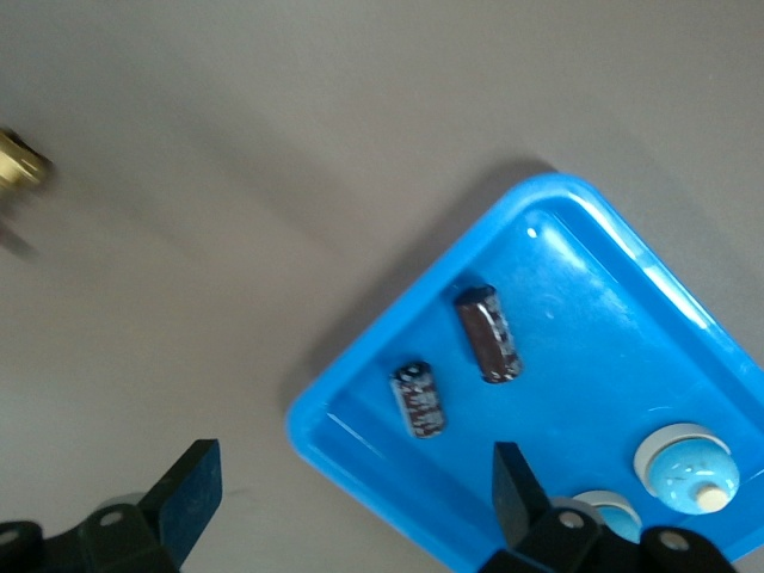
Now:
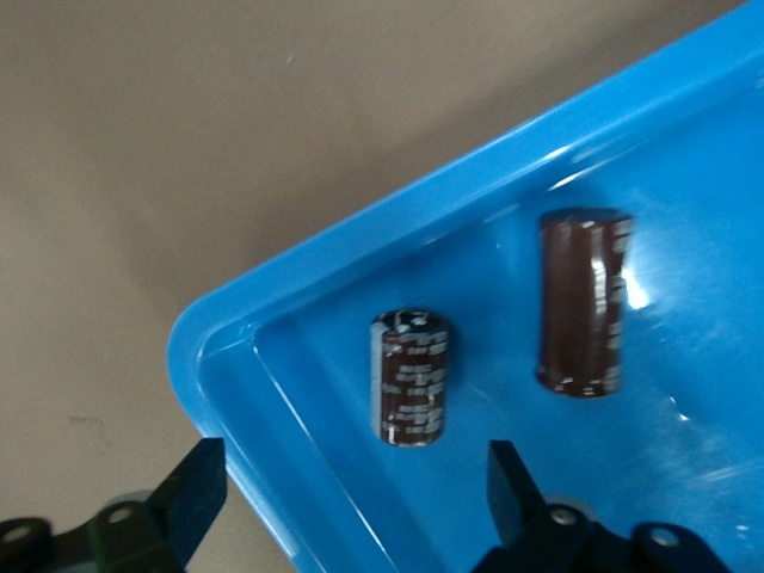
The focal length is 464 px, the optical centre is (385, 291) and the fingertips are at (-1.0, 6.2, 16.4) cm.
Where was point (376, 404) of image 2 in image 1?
[406, 420]
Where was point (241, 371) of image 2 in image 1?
[328, 429]
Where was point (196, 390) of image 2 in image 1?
[311, 450]
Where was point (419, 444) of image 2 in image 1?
[436, 433]
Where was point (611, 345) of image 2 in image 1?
[508, 352]
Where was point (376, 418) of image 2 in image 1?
[409, 427]
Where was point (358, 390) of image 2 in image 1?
[394, 416]
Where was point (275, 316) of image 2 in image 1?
[336, 393]
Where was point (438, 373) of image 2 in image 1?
[432, 394]
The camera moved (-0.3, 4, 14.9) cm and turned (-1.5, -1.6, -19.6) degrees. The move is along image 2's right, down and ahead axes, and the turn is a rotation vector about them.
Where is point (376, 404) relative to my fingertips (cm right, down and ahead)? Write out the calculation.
Same point in image 1: (406, 420)
Lens distortion: small
Corrected for the turn = (406, 420) rotated by (1.5, 1.6, 19.6) degrees = (376, 409)
Parallax in y = 409 - 404 = 5 px, too small to triangulate
Depth by eye ≈ 17.1 cm
Right of the camera = (x - centre x) · depth / focal length = (376 - 385) · 17.1 / 464 = -0.3 cm
Down from the camera = (y - centre y) · depth / focal length = (404 - 291) · 17.1 / 464 = 4.2 cm
Offset = (right, down, depth) - fingertips = (-0.3, 4.2, 17.1) - (-1.0, 6.2, 16.4) = (0.7, -2.0, 0.7) cm
Between the fingers? no
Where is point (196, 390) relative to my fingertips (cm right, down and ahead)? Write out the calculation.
Same point in image 1: (311, 450)
Lens distortion: small
Corrected for the turn = (311, 450) rotated by (1.5, 1.6, 19.6) degrees = (278, 405)
Parallax in x = 278 - 196 = 82 px
Pixels from centre = 278 - 385 = -107 px
Depth = (focal length · move right - pixels from centre · move ahead) / parallax = (464 · (-0.3) - (-107) · 14.9) / 82 = (-139.2 - (-1594.3)) / 82 = 1455.1 / 82 = 17.7 cm
Right of the camera = (x - centre x) · depth / focal length = (196 - 385) · 17.7 / 464 = -7.2 cm
Down from the camera = (y - centre y) · depth / focal length = (390 - 291) · 17.7 / 464 = 3.8 cm
Offset = (right, down, depth) - fingertips = (-7.2, 3.8, 17.7) - (-1.0, 6.2, 16.4) = (-6.2, -2.4, 1.3) cm
Between the fingers? no
